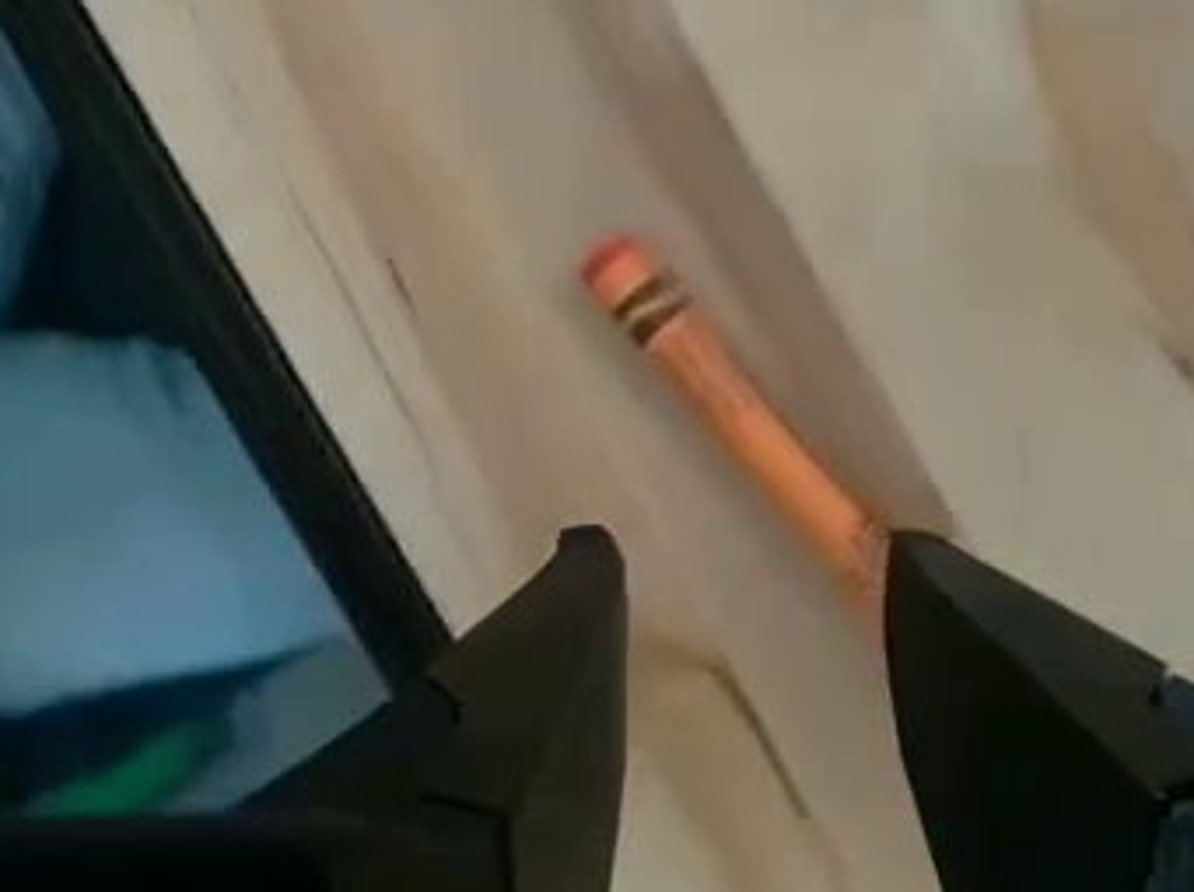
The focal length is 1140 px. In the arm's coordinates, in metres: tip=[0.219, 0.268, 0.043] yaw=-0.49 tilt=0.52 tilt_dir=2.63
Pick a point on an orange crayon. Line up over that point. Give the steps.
Orange crayon: at (730, 393)
Where the gripper would land: (932, 416)
Offset right in the image ~ -0.026 m
Offset up in the image ~ 0.000 m
Image right, in the arm's axes = (cos(yaw), sin(yaw)) = (cos(-0.49), sin(-0.49)) = (0.882, -0.471)
Image up, in the arm's axes = (-sin(yaw), cos(yaw)) = (0.471, 0.882)
Move = offset right * image right + offset up * image up = -0.026 * (0.882, -0.471) + 0.000 * (0.471, 0.882) = (-0.023, 0.012) m
Goal = tip + move = (0.219, 0.268) + (-0.023, 0.012) = (0.196, 0.280) m
Length of the move = sqrt((-0.023)**2 + 0.012**2) = 0.026 m
Lined up before moving (within 0.02 m)? 0.026 >= 0.02, so no
